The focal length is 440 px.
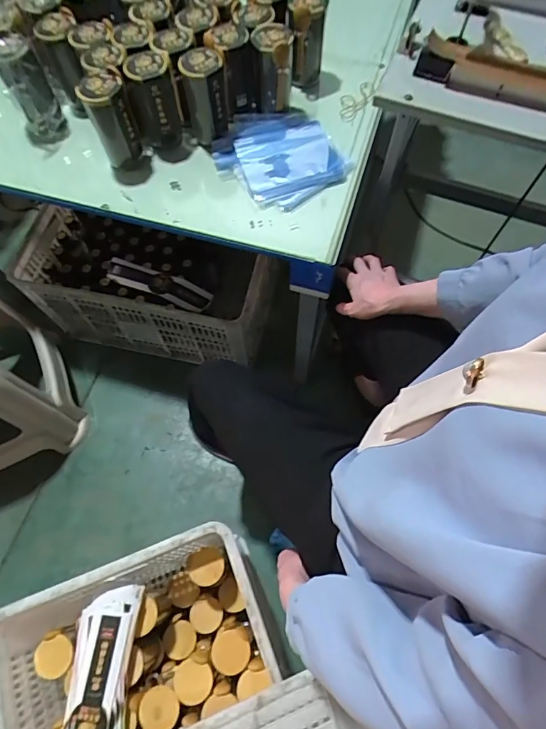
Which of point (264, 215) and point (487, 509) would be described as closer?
point (487, 509)

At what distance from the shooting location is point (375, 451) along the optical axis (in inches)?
18.86

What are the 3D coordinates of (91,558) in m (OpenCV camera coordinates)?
(-0.452, 0.484, 1.087)

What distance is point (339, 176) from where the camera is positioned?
73.9 cm

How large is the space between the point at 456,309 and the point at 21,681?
90.8 centimetres

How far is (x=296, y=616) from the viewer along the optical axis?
48.3 cm

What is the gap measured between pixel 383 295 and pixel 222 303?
685 millimetres

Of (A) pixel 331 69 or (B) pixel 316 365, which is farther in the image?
(B) pixel 316 365

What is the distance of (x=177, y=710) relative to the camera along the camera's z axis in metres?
0.728

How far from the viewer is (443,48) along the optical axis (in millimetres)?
575

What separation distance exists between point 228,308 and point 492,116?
864mm

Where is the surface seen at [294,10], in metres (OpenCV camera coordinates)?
(0.035, -0.593, 0.732)

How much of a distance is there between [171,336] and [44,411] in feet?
1.142

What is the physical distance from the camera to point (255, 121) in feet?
2.462

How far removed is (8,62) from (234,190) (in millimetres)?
381

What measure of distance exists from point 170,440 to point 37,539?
0.388m

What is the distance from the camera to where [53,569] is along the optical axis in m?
1.057

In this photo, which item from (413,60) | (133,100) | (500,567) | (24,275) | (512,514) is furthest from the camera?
(24,275)

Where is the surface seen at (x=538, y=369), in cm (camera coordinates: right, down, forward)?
(15.8, 0.3, 25.9)

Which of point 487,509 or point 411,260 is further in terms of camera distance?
point 411,260

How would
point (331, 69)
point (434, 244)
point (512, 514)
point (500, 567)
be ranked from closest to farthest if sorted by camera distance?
point (500, 567)
point (512, 514)
point (331, 69)
point (434, 244)

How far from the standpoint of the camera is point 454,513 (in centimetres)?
27.2

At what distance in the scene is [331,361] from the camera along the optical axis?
1185 mm
